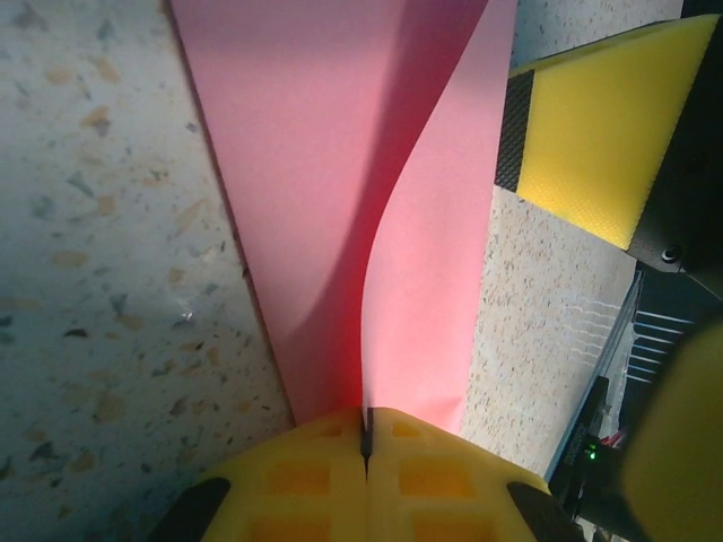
**Question:** left shift needed to align gripper with the paper at column 305, row 203?
**Answer:** Yes

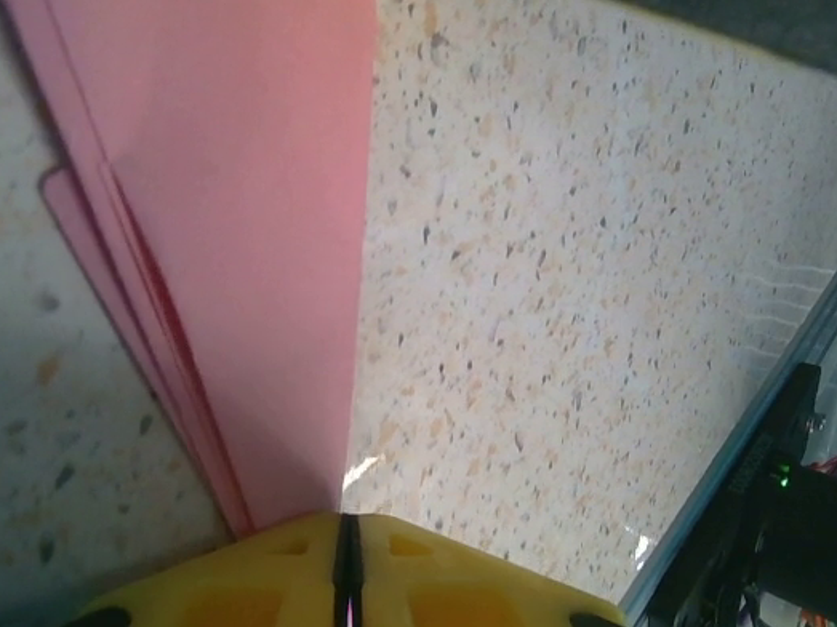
**Question:** left shift needed to align gripper with the pink paper at column 261, row 173?
**Answer:** Yes

